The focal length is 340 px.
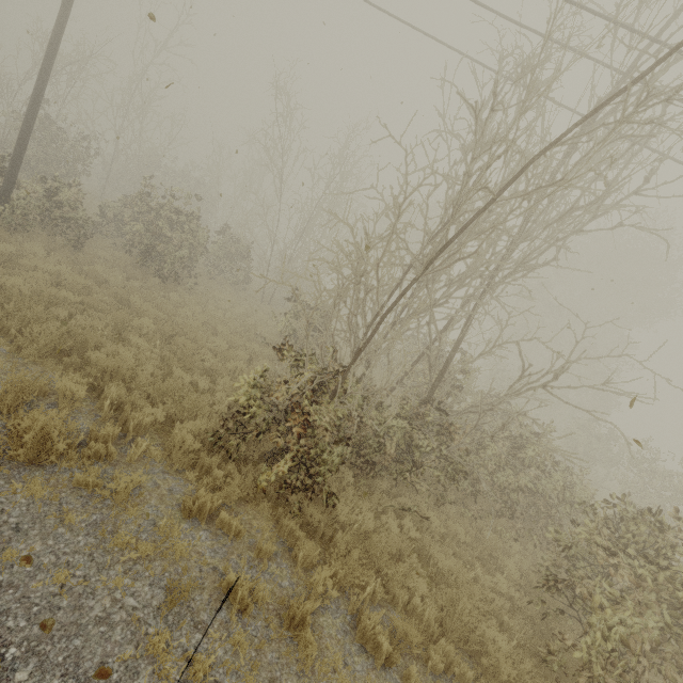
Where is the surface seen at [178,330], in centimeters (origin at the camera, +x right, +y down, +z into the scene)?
(-493, -34, 1035)

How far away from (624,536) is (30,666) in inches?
341

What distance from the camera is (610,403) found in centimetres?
2469

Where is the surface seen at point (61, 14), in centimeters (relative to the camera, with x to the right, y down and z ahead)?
(-832, -971, 1014)

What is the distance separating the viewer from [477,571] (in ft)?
23.1

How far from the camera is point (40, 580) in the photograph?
3.47 meters

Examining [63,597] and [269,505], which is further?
[269,505]

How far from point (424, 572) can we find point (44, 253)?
43.0 ft

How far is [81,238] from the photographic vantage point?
12.6 m

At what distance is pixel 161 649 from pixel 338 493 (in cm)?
416

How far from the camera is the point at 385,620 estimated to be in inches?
199

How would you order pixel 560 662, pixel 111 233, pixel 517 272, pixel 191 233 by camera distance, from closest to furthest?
1. pixel 560 662
2. pixel 517 272
3. pixel 191 233
4. pixel 111 233

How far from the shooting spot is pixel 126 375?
6.78m

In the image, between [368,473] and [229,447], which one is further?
[368,473]

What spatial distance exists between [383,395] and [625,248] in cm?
2948

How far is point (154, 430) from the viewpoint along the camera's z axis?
6477 millimetres

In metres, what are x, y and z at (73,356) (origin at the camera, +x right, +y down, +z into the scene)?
(-5.52, 0.32, 7.02)

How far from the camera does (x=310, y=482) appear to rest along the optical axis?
5.97m

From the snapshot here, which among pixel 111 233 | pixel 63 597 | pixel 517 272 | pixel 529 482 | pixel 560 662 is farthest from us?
pixel 111 233

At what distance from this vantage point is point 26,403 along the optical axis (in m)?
5.36

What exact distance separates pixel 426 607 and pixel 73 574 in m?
4.80

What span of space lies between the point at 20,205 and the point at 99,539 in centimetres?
1224
